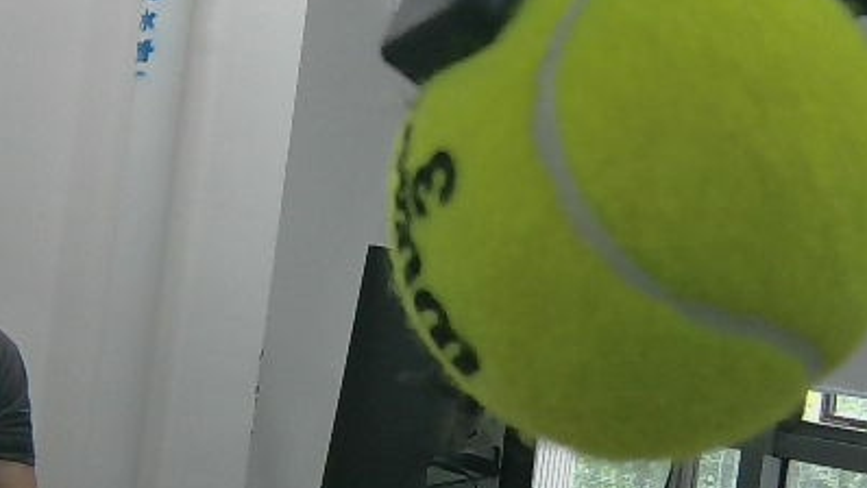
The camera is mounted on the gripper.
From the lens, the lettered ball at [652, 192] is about 10.9 cm away.
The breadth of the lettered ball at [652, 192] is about 6.4 cm.
